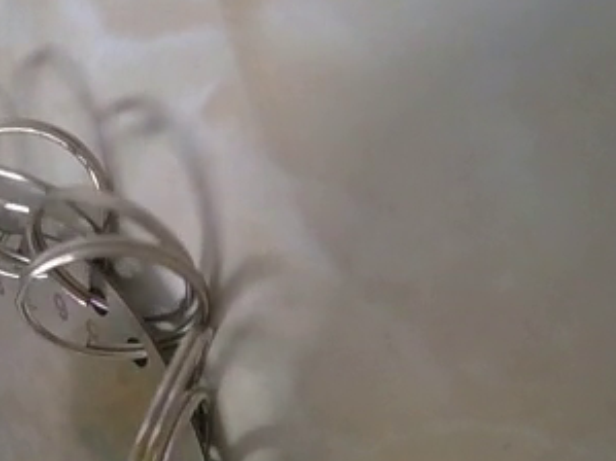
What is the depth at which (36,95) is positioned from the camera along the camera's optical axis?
4.60 inches

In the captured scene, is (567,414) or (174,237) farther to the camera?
(174,237)

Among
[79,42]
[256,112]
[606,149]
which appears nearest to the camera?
[606,149]

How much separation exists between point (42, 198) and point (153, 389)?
34 millimetres

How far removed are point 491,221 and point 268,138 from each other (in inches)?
1.05

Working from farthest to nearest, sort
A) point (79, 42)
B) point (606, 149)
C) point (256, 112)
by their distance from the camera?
point (79, 42) > point (256, 112) > point (606, 149)

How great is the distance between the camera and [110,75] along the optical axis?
0.102 m

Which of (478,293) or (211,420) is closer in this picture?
(478,293)

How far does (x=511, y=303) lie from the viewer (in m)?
0.069

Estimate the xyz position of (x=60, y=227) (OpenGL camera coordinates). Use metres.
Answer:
(-0.037, 0.000, -0.118)

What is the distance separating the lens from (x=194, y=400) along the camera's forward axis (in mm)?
102

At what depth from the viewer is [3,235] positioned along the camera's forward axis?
0.132 meters

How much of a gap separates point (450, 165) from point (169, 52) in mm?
39

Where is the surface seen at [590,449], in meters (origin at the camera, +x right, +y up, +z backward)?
(0.023, -0.018, -0.067)

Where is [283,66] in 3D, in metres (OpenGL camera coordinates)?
(-0.003, 0.016, -0.081)

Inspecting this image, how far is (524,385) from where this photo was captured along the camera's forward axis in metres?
0.070

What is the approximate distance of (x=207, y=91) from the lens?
0.090 m

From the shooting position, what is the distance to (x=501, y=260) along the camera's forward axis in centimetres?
6.9

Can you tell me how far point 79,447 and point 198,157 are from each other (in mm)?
62

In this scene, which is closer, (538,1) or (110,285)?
(538,1)

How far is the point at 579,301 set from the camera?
2.56 inches
